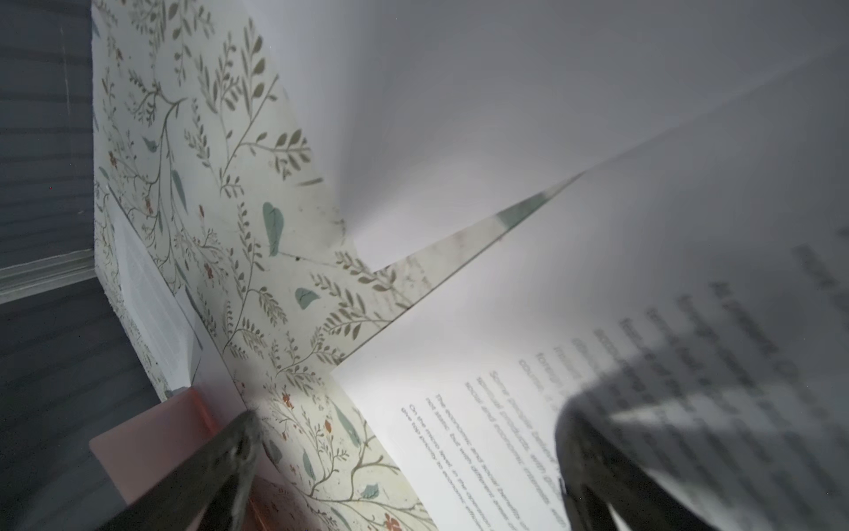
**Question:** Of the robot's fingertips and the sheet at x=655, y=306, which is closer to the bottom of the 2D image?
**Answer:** the robot's fingertips

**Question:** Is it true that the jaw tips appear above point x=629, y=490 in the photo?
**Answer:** yes

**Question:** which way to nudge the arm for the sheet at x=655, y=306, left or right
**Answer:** right

